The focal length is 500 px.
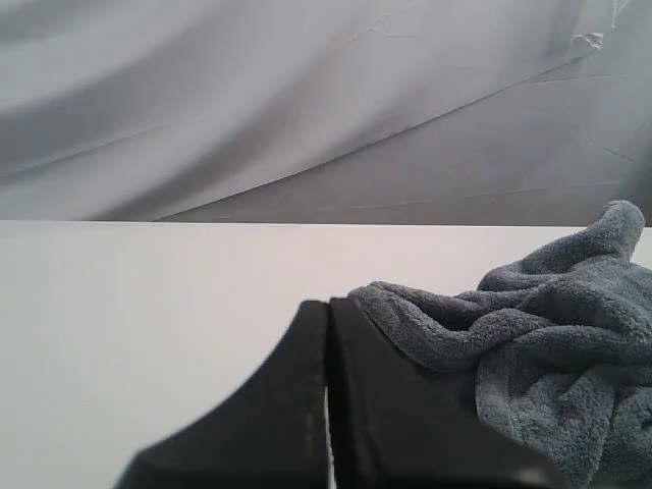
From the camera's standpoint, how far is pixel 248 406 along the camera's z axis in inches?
2.75

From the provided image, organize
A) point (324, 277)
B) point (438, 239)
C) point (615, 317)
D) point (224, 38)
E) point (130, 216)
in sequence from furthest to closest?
1. point (130, 216)
2. point (224, 38)
3. point (438, 239)
4. point (324, 277)
5. point (615, 317)

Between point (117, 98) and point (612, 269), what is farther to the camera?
point (117, 98)

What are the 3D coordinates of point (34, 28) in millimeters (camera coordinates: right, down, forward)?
(-548, -367, 957)

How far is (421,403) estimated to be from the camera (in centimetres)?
7.1

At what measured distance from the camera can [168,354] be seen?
17.60 inches

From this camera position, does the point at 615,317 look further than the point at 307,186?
No

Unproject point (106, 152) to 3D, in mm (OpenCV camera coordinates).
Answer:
(-457, -146, 1059)

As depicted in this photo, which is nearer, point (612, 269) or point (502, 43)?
point (612, 269)

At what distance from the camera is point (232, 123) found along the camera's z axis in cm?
103.4

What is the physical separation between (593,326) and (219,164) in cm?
84.4

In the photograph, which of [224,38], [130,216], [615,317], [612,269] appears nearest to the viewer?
[615,317]

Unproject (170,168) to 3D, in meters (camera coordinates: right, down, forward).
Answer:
(-0.326, -0.114, 1.069)

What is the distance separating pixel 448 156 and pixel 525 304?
2.295 feet

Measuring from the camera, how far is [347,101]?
1023 millimetres

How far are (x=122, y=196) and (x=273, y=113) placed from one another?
378 millimetres

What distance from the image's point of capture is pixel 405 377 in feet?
0.262

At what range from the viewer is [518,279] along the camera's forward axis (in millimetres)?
458

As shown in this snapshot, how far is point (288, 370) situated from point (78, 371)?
1.353ft

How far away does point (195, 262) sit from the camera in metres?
0.602

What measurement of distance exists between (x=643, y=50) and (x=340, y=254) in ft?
2.626

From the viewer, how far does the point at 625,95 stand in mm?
1027

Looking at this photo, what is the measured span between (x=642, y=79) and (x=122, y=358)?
3.517 ft
